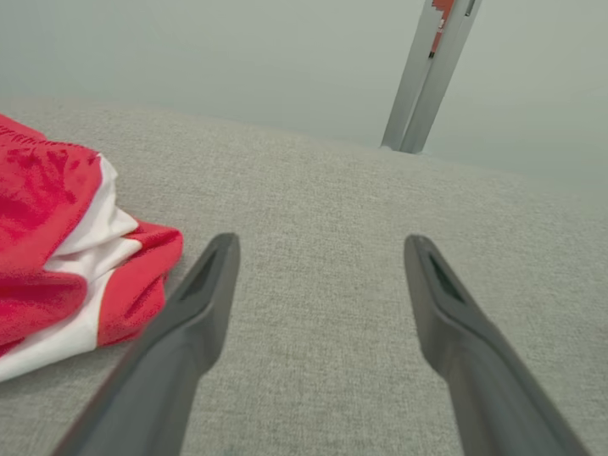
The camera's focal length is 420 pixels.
pixel (220, 370) range from camera: 0.178 m.
distance camera to pixel (205, 191): 0.279 m.
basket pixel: Not in view.
